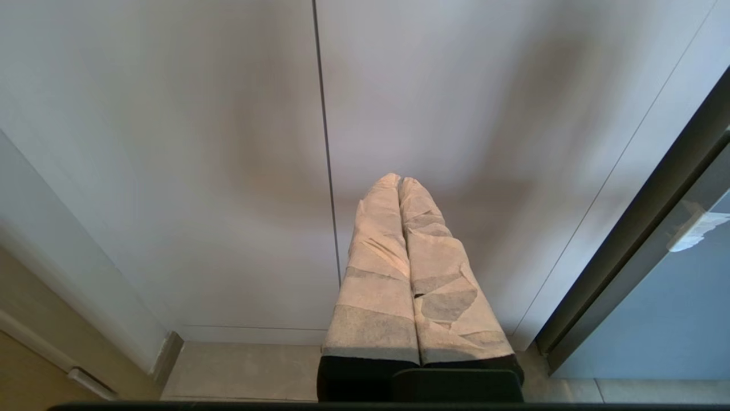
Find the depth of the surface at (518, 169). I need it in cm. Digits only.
58.6
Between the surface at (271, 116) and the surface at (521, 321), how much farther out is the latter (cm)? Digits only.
43.2
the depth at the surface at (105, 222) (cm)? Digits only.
66.2
